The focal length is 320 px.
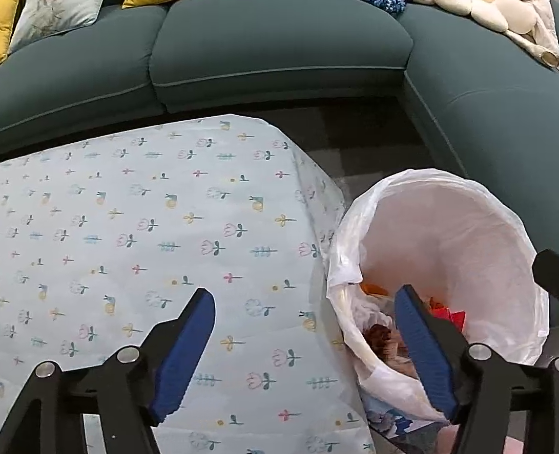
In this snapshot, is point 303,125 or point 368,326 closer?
point 368,326

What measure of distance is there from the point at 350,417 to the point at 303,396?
0.045 meters

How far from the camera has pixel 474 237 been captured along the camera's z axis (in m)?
0.355

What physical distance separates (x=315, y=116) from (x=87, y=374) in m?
1.102

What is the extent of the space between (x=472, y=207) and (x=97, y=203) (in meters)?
0.458

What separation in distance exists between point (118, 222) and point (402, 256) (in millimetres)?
385

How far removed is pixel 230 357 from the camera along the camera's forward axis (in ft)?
0.851

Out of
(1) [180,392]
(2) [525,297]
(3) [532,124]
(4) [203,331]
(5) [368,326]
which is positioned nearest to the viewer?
(1) [180,392]

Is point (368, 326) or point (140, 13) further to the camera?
point (140, 13)

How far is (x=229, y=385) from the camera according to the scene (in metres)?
0.246

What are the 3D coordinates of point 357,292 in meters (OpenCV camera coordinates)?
(0.114, 0.097, 0.447)

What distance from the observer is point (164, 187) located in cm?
35.3

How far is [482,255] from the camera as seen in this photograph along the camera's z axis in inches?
13.89

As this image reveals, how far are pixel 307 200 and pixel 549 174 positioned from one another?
50.4 centimetres

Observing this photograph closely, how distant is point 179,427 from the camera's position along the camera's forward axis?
0.224m

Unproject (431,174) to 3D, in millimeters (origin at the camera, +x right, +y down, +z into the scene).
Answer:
(172, -58, 326)

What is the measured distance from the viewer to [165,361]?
77 millimetres

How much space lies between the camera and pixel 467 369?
0.067 metres

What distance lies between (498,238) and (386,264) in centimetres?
17.6

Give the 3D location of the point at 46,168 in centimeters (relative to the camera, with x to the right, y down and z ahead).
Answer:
(-34.9, -7.9, 36.9)

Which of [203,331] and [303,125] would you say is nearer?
[203,331]

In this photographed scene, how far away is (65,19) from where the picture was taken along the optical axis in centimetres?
66.8

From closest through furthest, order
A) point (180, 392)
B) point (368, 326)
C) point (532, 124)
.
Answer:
point (180, 392) → point (368, 326) → point (532, 124)
